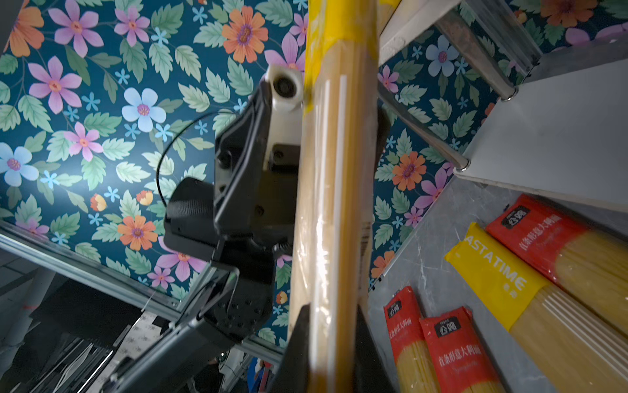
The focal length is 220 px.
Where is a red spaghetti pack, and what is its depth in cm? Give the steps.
Pixel: (465, 371)
Edges: (433, 364), (484, 348)
Apparent size = √((484 - 433)² + (364 - 348)²) = 53 px
Actual size ≈ 7.4 cm
Depth = focal length × actual size / apparent size = 220 × 7.4 / 53 = 30.7 cm
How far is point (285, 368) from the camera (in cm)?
5.7
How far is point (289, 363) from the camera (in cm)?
6.1
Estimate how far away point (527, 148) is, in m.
0.352
